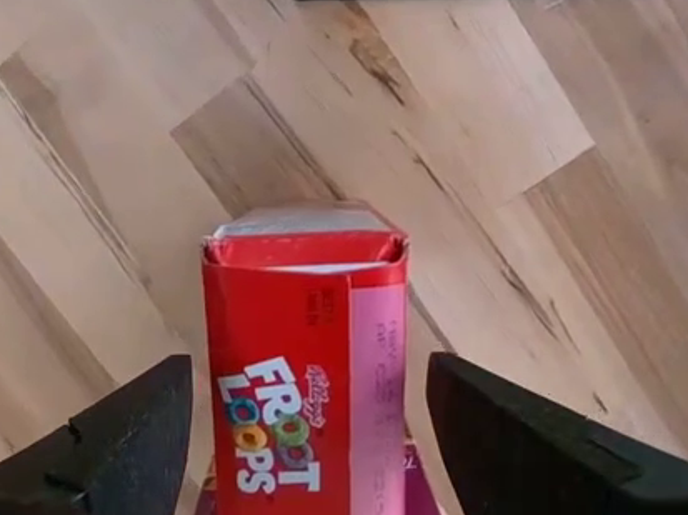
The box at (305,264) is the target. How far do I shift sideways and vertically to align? The offset is 0.3 cm to the left and 2.3 cm up.
